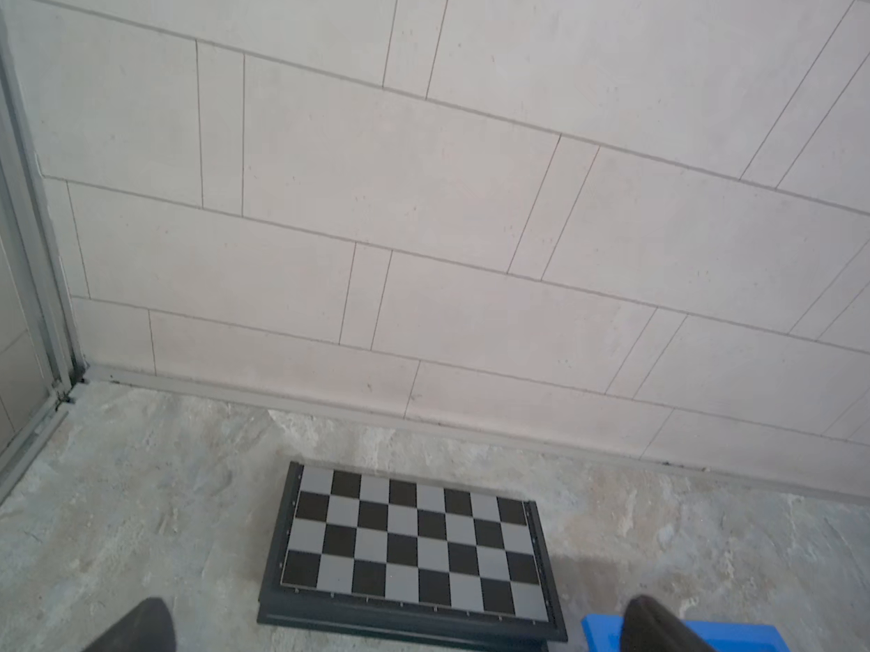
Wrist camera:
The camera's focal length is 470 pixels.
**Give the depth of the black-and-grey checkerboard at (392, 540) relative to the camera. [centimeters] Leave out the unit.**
40.5

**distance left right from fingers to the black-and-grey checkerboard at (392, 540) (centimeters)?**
1.0 left

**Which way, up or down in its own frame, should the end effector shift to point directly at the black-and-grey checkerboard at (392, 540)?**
down

